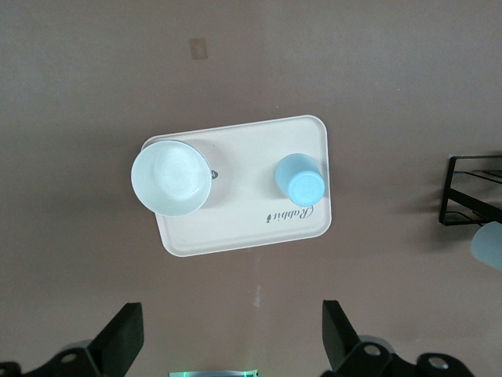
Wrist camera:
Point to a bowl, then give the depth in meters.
(x=171, y=178), 0.502 m
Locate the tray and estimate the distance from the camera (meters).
(x=235, y=236), 0.560 m
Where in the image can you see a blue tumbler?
(x=300, y=180)
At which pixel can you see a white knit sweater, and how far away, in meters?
The camera can't see the white knit sweater from here.
